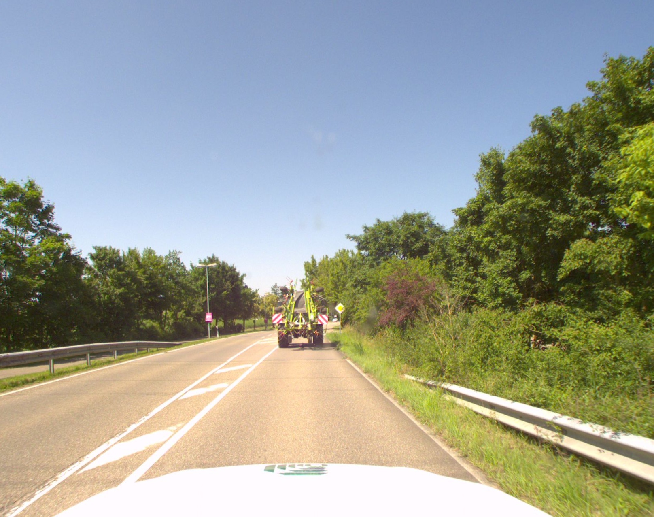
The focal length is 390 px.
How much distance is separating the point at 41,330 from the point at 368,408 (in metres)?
25.3

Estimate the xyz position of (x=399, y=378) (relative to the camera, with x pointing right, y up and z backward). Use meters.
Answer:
(1.47, -2.46, -7.99)

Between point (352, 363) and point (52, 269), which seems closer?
point (352, 363)

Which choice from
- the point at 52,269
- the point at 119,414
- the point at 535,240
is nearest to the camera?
the point at 119,414

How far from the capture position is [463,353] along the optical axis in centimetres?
595

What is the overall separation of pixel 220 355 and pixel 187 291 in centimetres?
2812

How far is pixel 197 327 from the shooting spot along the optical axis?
43.2 m

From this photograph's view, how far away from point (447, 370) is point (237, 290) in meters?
52.9

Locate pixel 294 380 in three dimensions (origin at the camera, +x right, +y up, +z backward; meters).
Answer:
(-0.81, -2.87, -9.06)

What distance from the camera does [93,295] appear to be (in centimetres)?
2395

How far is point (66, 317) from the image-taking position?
21959mm

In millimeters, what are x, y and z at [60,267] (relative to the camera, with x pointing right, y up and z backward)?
(-14135, -396, -19657)

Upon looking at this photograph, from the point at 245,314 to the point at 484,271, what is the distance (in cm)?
5433

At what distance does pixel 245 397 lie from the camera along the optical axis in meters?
7.08

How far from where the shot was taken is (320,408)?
6.27 m

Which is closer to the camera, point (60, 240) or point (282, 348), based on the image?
point (282, 348)

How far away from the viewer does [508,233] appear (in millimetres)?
11363

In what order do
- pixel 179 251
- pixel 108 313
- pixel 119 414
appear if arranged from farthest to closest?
pixel 179 251 → pixel 108 313 → pixel 119 414

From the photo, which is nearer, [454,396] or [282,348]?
[454,396]

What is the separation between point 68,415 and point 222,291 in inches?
1883

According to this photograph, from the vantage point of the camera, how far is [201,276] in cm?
4948

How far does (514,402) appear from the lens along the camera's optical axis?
4.50 metres

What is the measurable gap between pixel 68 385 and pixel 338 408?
265 inches
